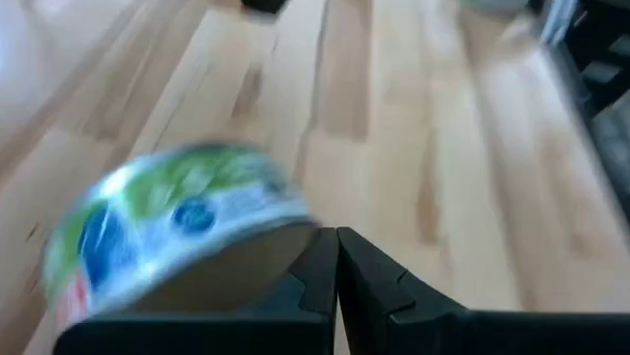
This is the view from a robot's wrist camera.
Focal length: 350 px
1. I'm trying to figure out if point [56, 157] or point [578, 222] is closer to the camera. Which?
point [56, 157]
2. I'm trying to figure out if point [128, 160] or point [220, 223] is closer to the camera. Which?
point [220, 223]
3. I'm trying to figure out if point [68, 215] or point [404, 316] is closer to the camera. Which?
point [404, 316]
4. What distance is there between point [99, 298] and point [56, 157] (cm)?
~13.3cm
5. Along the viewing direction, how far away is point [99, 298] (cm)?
~7.6cm
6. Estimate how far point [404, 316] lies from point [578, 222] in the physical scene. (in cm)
~23.7cm
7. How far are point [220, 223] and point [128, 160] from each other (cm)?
~12.7cm
